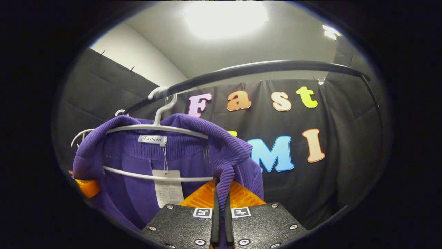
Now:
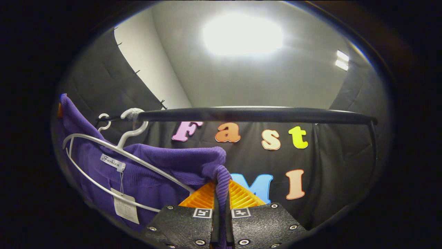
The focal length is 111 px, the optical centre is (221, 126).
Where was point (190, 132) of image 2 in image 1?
[202, 108]
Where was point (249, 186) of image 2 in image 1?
[270, 150]
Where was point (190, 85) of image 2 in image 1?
[187, 66]
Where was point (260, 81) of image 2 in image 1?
[256, 48]
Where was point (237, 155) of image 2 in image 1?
[252, 120]
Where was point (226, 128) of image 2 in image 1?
[235, 96]
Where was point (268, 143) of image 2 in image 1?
[279, 105]
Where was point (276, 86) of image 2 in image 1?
[273, 52]
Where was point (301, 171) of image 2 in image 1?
[317, 130]
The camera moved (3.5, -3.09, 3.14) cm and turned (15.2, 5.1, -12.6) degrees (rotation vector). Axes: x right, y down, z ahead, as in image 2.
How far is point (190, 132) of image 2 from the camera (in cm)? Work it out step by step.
Match in image 1: (202, 108)
Lens distortion: small
Without the rotation = (202, 108) rotated by (-15.2, -5.1, 12.6) degrees = (193, 133)
Disparity in x = 193 - 190 = 3 px, too small to triangulate
Depth ≈ 101.8 cm
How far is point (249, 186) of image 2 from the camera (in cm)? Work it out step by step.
Match in image 1: (270, 150)
Lens distortion: too large to triangulate
Depth ≈ 66.9 cm
